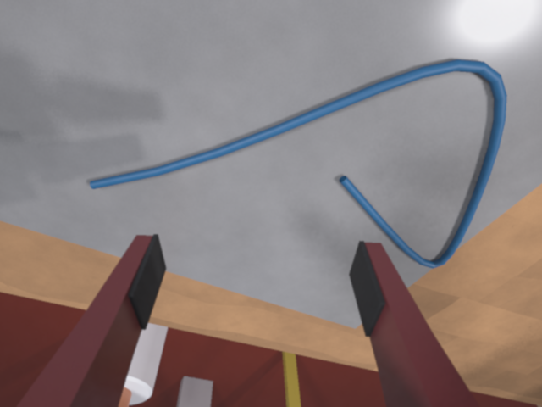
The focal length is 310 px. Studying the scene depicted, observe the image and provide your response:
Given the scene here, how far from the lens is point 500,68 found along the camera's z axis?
0.591 feet

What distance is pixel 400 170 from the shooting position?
0.718ft

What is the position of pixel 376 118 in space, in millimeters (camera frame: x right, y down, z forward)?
(66, -53, 195)

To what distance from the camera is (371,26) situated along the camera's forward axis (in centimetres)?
16.4

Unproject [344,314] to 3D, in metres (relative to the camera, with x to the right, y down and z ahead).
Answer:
(0.077, 0.116, 0.325)

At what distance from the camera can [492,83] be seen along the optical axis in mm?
180

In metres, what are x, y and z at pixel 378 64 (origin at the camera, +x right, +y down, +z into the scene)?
(0.061, -0.078, 0.175)

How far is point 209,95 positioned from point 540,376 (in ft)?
1.887

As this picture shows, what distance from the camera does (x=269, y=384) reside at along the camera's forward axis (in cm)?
224.2

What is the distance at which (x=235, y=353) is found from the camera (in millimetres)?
1946

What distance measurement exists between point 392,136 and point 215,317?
0.812 feet

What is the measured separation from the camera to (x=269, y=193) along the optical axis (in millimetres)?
226

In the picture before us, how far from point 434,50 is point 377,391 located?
9.090 ft

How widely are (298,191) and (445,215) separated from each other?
0.120 metres

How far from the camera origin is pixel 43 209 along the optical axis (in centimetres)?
22.5

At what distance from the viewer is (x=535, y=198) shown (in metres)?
0.244

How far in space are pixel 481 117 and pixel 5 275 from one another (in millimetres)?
402
